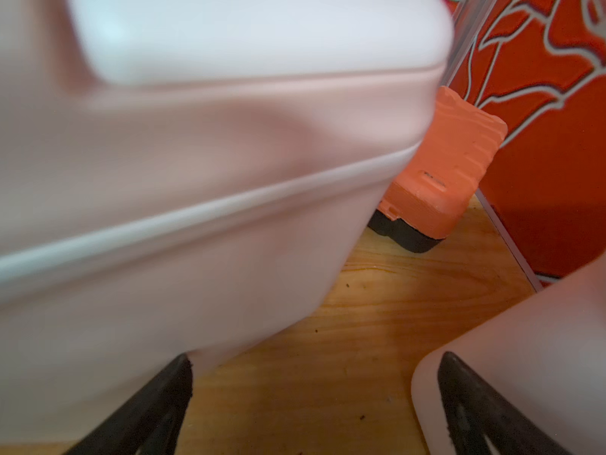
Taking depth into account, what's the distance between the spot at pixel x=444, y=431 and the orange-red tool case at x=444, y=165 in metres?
0.163
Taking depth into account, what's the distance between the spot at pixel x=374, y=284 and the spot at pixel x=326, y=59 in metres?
0.165
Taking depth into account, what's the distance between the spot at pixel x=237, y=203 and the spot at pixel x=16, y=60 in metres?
0.038
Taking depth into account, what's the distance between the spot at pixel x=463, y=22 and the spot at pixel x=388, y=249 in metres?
0.383
